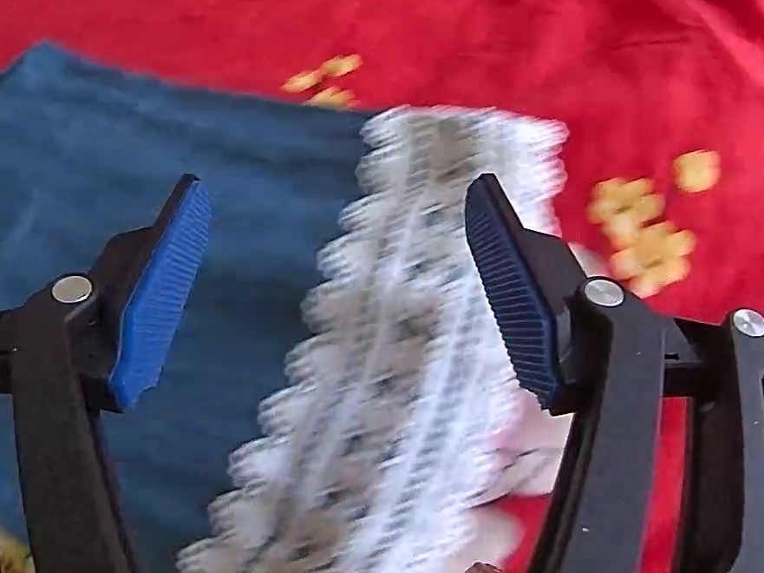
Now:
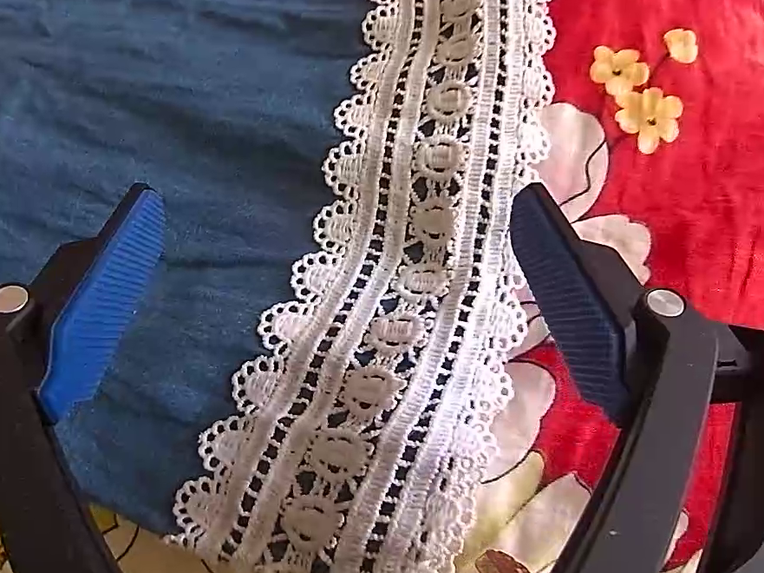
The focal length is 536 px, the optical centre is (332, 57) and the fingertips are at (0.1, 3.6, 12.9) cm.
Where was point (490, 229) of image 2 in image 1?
[472, 374]
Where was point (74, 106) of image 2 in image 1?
[80, 228]
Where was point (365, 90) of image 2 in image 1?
[352, 233]
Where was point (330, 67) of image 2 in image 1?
[321, 207]
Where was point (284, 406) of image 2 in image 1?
[257, 536]
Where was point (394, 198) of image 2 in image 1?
[371, 337]
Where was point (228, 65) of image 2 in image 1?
[226, 197]
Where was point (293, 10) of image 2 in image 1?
[291, 145]
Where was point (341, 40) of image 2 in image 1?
[334, 180]
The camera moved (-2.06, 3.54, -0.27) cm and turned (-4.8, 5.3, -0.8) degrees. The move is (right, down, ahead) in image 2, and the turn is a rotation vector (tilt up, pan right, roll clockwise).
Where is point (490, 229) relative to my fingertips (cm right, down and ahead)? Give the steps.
Same point in image 1: (472, 374)
Lens distortion: too large to triangulate
Estimated depth ≈ 14.0 cm
Right of the camera ≈ 4.4 cm
Down from the camera ≈ 4.8 cm
Offset = (right, down, depth) - fingertips = (4.4, 4.8, 14.0) - (0.1, 3.6, 12.9) = (4.3, 1.2, 1.1) cm
Is that point where the fingertips would close? maybe
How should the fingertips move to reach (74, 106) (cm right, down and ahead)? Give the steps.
Same point in image 1: (80, 228)
Lens distortion: too large to triangulate
Estimated depth ≈ 19.2 cm
Right of the camera ≈ -10.1 cm
Down from the camera ≈ 1.9 cm
Offset = (right, down, depth) - fingertips = (-10.1, 1.9, 19.2) - (0.1, 3.6, 12.9) = (-10.2, -1.7, 6.3) cm
Is that point where the fingertips would close? no
